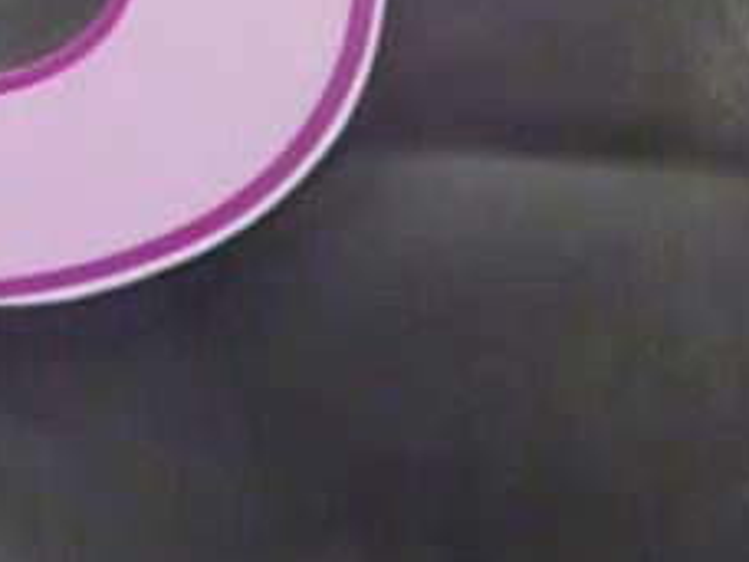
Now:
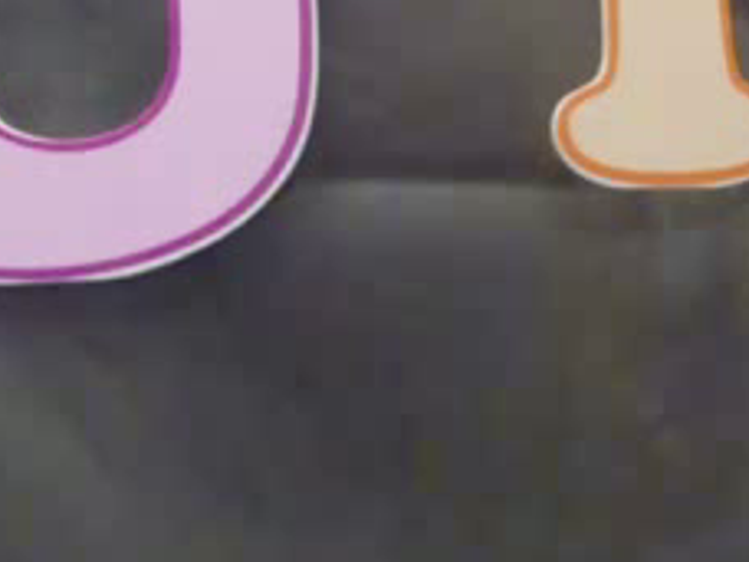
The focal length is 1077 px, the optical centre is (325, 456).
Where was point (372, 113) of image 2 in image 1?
[475, 37]
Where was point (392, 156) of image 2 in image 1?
[503, 116]
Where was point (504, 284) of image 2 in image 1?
[677, 334]
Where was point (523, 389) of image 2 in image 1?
[688, 494]
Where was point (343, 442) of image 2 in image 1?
[403, 561]
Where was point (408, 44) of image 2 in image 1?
out of view
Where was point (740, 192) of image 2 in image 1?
out of view
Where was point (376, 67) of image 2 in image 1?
out of view
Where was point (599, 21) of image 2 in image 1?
out of view
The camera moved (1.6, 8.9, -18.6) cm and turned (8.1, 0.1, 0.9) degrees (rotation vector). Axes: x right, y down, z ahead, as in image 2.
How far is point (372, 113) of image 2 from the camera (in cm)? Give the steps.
In image 1: (475, 37)
Lens distortion: too large to triangulate
Depth ≈ 45.3 cm
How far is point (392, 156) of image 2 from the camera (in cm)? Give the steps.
In image 1: (503, 116)
Lens distortion: too large to triangulate
Depth ≈ 45.9 cm
